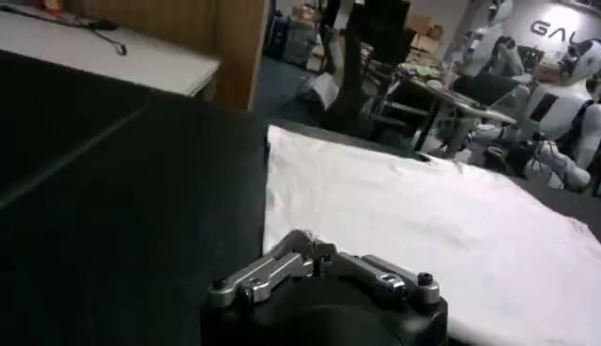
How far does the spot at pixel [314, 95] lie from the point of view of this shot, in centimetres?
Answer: The depth is 394.8 centimetres.
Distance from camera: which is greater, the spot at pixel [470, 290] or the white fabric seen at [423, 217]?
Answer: The white fabric seen at [423, 217] sits farther back.
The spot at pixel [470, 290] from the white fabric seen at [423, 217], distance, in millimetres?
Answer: Just about 138 millimetres.
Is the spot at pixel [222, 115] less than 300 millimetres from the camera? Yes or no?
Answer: no
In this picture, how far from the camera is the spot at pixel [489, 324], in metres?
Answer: Roughly 0.300 metres.
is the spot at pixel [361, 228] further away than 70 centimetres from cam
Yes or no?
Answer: no
